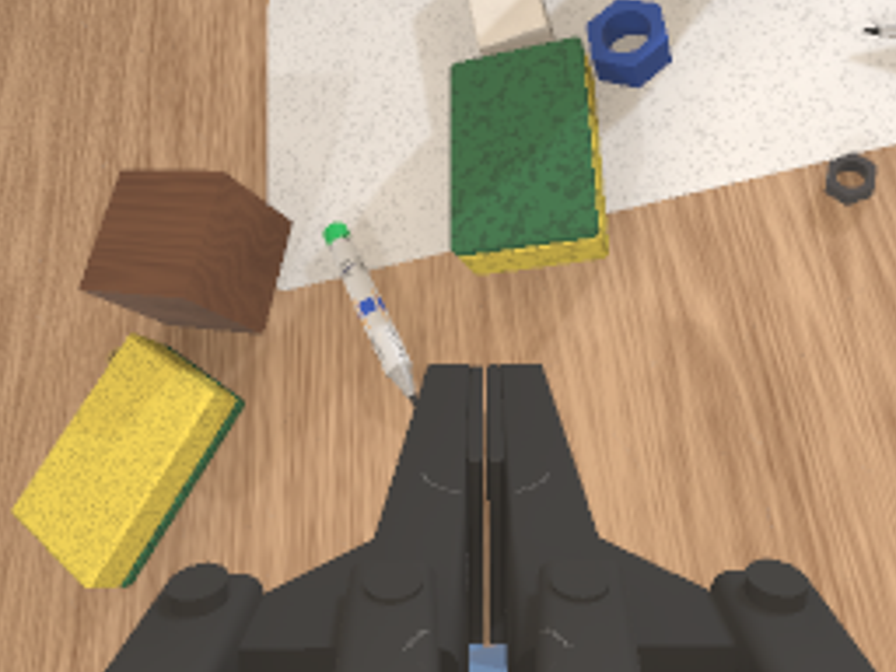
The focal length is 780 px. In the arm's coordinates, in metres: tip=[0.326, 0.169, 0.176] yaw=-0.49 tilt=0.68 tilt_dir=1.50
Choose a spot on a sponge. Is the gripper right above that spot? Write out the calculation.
Sponge: at (526, 159)
Where the gripper would land, going straight down: (644, 511)
Gap right in the image ≈ -0.031 m
Gap up in the image ≈ 0.128 m
Image right, in the arm's axes = (cos(yaw), sin(yaw)) = (cos(-0.49), sin(-0.49)) = (0.882, -0.471)
Image up, in the arm's axes = (-sin(yaw), cos(yaw)) = (0.471, 0.882)
Move = gap right · image right + gap up · image up = -0.031 · (0.882, -0.471) + 0.128 · (0.471, 0.882) = (0.033, 0.127) m
Target = tip + move = (0.326, 0.169) + (0.033, 0.127) = (0.359, 0.296) m
Distance to move = √(0.033² + 0.127²) = 0.131 m
Lined up (within 0.02 m)? 0.131 ≥ 0.02, so no
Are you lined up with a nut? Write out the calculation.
Nut: at (852, 166)
Where the gripper would land, going straight down: (644, 511)
Gap right in the image ≈ 0.086 m
Gap up in the image ≈ 0.119 m
Image right, in the arm's axes = (cos(yaw), sin(yaw)) = (cos(-0.49), sin(-0.49)) = (0.882, -0.471)
Image up, in the arm's axes = (-sin(yaw), cos(yaw)) = (0.471, 0.882)
Move = gap right · image right + gap up · image up = 0.086 · (0.882, -0.471) + 0.119 · (0.471, 0.882) = (0.132, 0.064) m
Target = tip + move = (0.326, 0.169) + (0.132, 0.064) = (0.458, 0.233) m
Distance to move = √(0.132² + 0.064²) = 0.147 m
Lined up (within 0.02 m)? 0.147 ≥ 0.02, so no
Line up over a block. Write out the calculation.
Block: at (190, 250)
Where the gripper would land, going straight down: (644, 511)
Gap right in the image ≈ -0.163 m
Gap up in the image ≈ 0.098 m
Image right, in the arm's axes = (cos(yaw), sin(yaw)) = (cos(-0.49), sin(-0.49)) = (0.882, -0.471)
Image up, in the arm's axes = (-sin(yaw), cos(yaw)) = (0.471, 0.882)
Move = gap right · image right + gap up · image up = -0.163 · (0.882, -0.471) + 0.098 · (0.471, 0.882) = (-0.098, 0.163) m
Target = tip + move = (0.326, 0.169) + (-0.098, 0.163) = (0.228, 0.332) m
Distance to move = √((-0.098)² + 0.163²) = 0.190 m
Lined up before the move (within 0.02 m)? 0.190 ≥ 0.02, so no
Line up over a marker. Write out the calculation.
Marker: at (372, 309)
Where the gripper would land, going straight down: (644, 511)
Gap right in the image ≈ -0.104 m
Gap up in the image ≈ 0.080 m
Image right, in the arm's axes = (cos(yaw), sin(yaw)) = (cos(-0.49), sin(-0.49)) = (0.882, -0.471)
Image up, in the arm's axes = (-sin(yaw), cos(yaw)) = (0.471, 0.882)
Move = gap right · image right + gap up · image up = -0.104 · (0.882, -0.471) + 0.080 · (0.471, 0.882) = (-0.054, 0.120) m
Target = tip + move = (0.326, 0.169) + (-0.054, 0.120) = (0.272, 0.289) m
Distance to move = √((-0.054)² + 0.120²) = 0.132 m
Lined up before the move (within 0.02 m)? 0.132 ≥ 0.02, so no
